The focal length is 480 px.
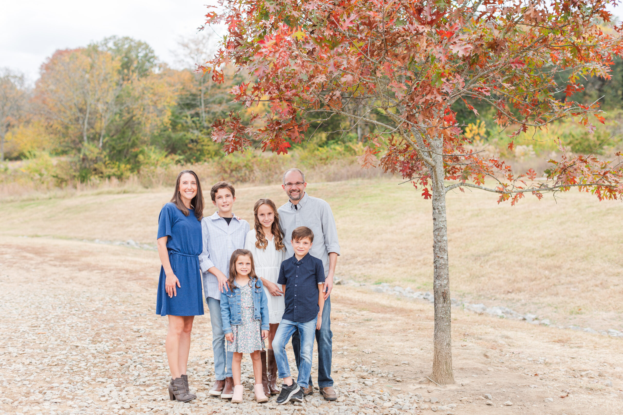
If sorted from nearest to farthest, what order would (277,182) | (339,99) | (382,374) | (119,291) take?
(339,99)
(382,374)
(119,291)
(277,182)

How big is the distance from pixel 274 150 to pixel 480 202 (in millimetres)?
12383

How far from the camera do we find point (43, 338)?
576 cm

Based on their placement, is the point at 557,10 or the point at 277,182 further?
the point at 277,182

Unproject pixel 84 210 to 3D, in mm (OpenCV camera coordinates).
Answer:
(-9813, 116, 20594)

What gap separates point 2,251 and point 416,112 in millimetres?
12846

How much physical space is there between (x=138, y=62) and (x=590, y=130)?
41019 millimetres

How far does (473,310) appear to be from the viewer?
8523mm

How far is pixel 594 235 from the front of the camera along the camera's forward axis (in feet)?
35.2

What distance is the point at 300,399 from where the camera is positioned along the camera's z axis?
3832 millimetres

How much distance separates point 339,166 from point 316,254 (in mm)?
17538

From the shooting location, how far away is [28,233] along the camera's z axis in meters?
17.9

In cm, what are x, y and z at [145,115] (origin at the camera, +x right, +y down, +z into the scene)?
(-943, -524, 2705)

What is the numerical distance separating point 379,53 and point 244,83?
1.08 metres

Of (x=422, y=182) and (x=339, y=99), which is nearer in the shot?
(x=339, y=99)

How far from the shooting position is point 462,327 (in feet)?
23.0

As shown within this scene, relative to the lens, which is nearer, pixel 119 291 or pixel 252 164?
pixel 119 291

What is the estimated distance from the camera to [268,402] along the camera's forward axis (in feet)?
12.7

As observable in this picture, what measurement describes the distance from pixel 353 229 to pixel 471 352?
8.63 metres

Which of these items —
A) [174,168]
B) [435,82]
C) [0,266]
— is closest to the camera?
[435,82]

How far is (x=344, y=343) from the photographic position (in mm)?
6051

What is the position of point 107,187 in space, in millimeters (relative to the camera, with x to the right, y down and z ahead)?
(-10474, -1023, 24469)

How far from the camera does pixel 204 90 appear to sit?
3325 cm
